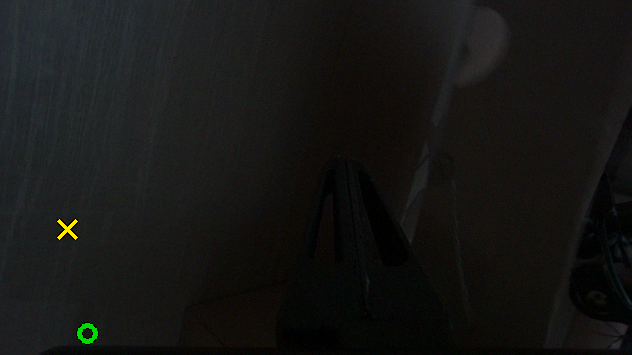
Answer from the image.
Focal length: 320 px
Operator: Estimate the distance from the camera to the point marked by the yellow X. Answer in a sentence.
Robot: The range from the camera to the point marked by the yellow X is 13.5 cm.
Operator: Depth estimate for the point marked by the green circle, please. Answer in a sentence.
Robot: Relative to the camera, the point marked by the green circle sits at a depth of 14.8 cm.
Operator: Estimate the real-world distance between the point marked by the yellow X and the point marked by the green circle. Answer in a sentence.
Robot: The segment joining the point marked by the yellow X and the point marked by the green circle has a length of 5.2 cm.
